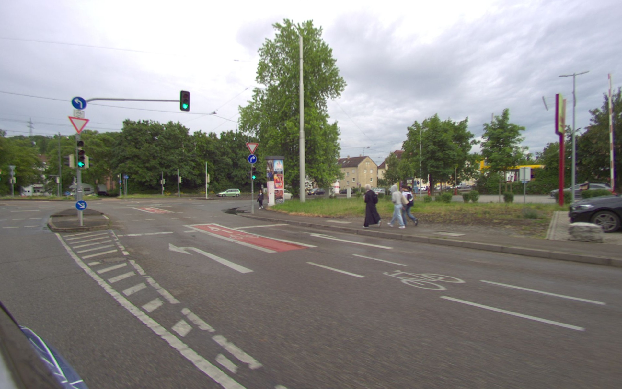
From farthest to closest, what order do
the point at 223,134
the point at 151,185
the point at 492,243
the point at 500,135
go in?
the point at 223,134, the point at 151,185, the point at 500,135, the point at 492,243

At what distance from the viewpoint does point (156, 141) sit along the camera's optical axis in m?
63.0

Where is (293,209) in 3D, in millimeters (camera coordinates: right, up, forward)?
(-855, -1036, 20937)

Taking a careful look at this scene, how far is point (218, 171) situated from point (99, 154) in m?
22.4

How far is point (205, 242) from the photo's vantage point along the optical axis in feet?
33.6

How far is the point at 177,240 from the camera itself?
35.6 feet

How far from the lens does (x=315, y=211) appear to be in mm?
19024

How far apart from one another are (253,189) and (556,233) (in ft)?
213

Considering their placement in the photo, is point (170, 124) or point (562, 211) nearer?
point (562, 211)

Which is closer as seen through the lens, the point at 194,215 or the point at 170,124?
the point at 194,215

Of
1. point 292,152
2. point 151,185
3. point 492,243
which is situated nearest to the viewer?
point 492,243

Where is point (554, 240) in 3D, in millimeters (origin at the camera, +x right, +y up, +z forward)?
(6466, -1190, 8424)

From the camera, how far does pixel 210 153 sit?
210 ft

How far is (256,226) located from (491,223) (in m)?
9.63

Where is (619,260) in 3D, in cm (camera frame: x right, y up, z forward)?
(615, -129, 634)

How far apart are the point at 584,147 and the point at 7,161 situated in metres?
79.5

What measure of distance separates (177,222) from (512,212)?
628 inches

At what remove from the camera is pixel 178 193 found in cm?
5044

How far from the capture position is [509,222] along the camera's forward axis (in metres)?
11.6

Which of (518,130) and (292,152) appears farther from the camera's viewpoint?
(292,152)

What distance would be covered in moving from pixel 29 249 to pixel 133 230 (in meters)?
4.58

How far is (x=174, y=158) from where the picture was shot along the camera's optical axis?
5715 cm

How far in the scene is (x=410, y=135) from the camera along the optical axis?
5479 centimetres
